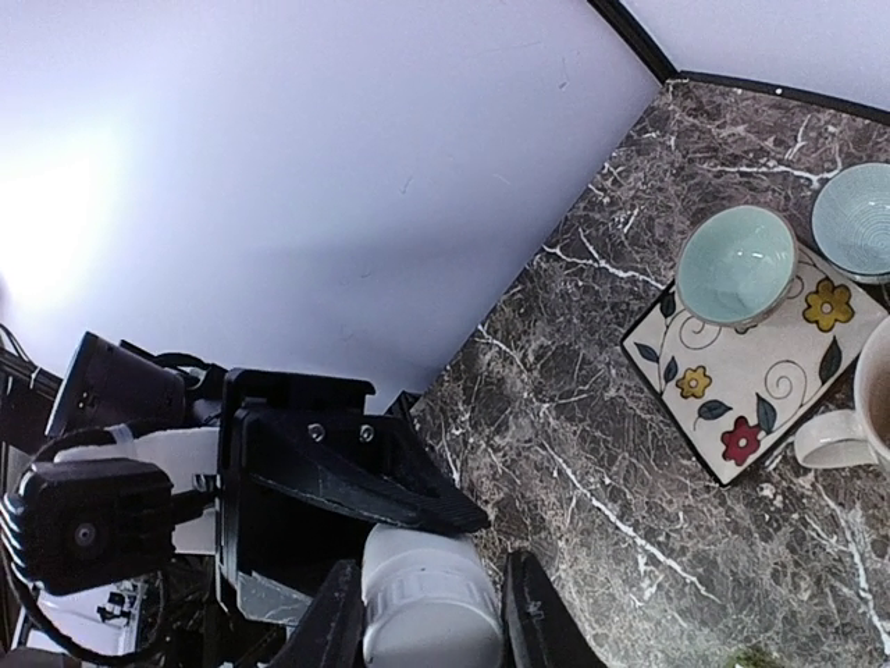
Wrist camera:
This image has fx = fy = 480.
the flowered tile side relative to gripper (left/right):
right
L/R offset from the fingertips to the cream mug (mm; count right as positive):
+222
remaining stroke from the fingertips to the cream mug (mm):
88
